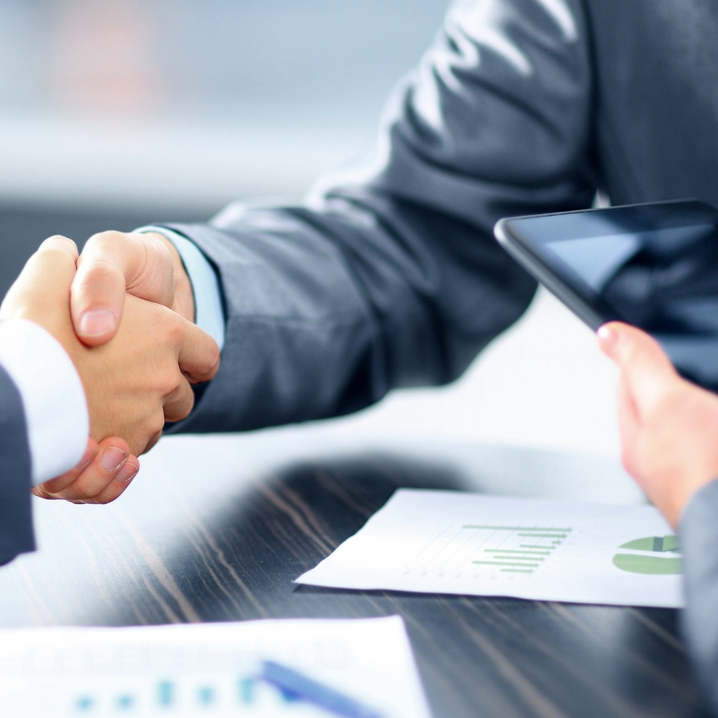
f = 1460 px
<question>I need the actual distance from the tablet computer located at 691,300 to the light blue shirt cuff located at 199,282, not the on-screen one. (in millimetres)</question>
<answer>Straight line: 309 millimetres.</answer>
<question>Identify whichever of the light blue shirt cuff located at 199,282 and the tablet computer located at 691,300 lies farther from the camera.</question>
<answer>The light blue shirt cuff, it's more distant.</answer>
<question>Range to the paper document located at 511,550 (millimetres)?</question>
<answer>Maybe 690 millimetres.</answer>
